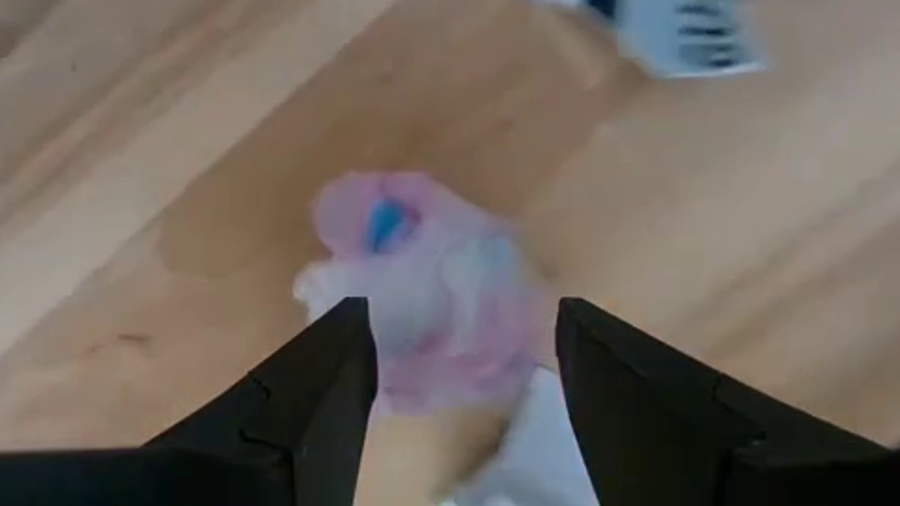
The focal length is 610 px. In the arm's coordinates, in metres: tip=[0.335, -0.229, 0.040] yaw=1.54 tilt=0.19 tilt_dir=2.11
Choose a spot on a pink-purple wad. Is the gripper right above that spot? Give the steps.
Pink-purple wad: at (419, 299)
Going straight down, the gripper lands at: (454, 301)
Offset right in the image ~ -0.007 m
Offset up in the image ~ 0.001 m
Image right, in the arm's axes = (cos(yaw), sin(yaw)) = (cos(1.54), sin(1.54)) = (0.031, 1.000)
Image up, in the arm's axes = (-sin(yaw), cos(yaw)) = (-1.000, 0.031)
Move = offset right * image right + offset up * image up = -0.007 * (0.031, 1.000) + 0.001 * (-1.000, 0.031) = (-0.001, -0.007) m
Target = tip + move = (0.335, -0.229) + (-0.001, -0.007) = (0.334, -0.236) m
Length of the move = sqrt((-0.001)**2 + (-0.007)**2) = 0.007 m
Lined up (within 0.02 m)? 0.007 < 0.02, so yes
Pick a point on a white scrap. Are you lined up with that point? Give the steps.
White scrap: at (531, 477)
Going straight down, the gripper lands at: (454, 301)
Offset right in the image ~ 0.026 m
Offset up in the image ~ -0.060 m
Image right, in the arm's axes = (cos(yaw), sin(yaw)) = (cos(1.54), sin(1.54)) = (0.031, 1.000)
Image up, in the arm's axes = (-sin(yaw), cos(yaw)) = (-1.000, 0.031)
Move = offset right * image right + offset up * image up = 0.026 * (0.031, 1.000) + (-0.060) * (-1.000, 0.031) = (0.061, 0.024) m
Target = tip + move = (0.335, -0.229) + (0.061, 0.024) = (0.396, -0.205) m
Length of the move = sqrt(0.061**2 + 0.024**2) = 0.066 m
Lined up (within 0.02 m)? 0.066 >= 0.02, so no
